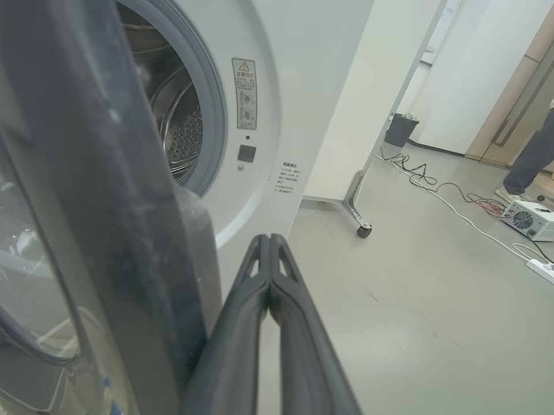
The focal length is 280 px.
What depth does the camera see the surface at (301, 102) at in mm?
I'd say 323 millimetres.
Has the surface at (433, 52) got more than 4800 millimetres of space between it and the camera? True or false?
False.
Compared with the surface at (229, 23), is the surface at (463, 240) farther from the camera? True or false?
True.
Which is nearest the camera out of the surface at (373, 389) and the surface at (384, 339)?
Closer: the surface at (373, 389)
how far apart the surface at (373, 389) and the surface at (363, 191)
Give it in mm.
My estimate is 1125 millimetres.
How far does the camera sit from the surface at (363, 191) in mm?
Around 1611 millimetres.
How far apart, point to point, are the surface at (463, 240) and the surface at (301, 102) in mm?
The distance is about 1442 millimetres.
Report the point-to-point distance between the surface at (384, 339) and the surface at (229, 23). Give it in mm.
Straight line: 802 millimetres.
